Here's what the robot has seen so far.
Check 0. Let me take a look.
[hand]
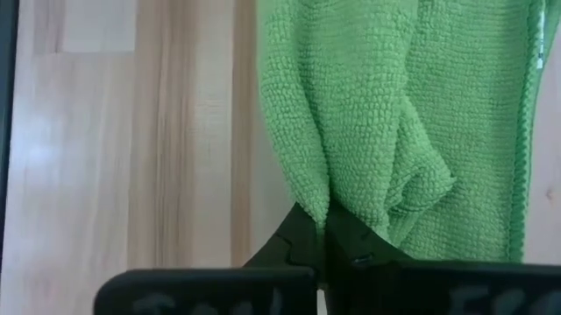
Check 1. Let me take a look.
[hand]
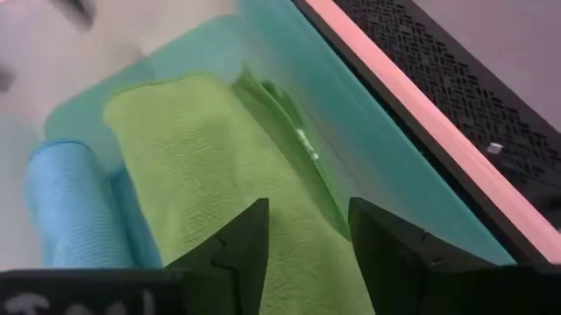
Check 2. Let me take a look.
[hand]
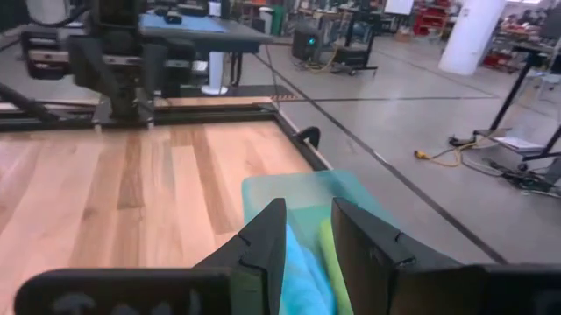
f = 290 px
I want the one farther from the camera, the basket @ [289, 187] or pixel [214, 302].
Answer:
The basket @ [289, 187]
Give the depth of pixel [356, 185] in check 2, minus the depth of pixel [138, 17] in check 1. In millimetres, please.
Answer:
235 mm
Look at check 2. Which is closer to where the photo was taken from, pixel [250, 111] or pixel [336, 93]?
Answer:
Pixel [250, 111]
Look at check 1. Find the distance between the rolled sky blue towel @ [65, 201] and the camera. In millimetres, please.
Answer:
Approximately 140 mm
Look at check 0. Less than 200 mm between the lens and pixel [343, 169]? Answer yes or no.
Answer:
Yes
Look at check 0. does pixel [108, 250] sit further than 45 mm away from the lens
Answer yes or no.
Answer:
Yes
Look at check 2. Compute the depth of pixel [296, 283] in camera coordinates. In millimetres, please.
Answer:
Approximately 309 mm
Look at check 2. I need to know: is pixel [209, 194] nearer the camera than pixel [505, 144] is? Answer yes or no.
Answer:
Yes
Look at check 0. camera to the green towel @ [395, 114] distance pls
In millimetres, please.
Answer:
Approximately 95 mm
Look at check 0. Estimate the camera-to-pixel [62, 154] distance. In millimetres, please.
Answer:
Approximately 109 mm
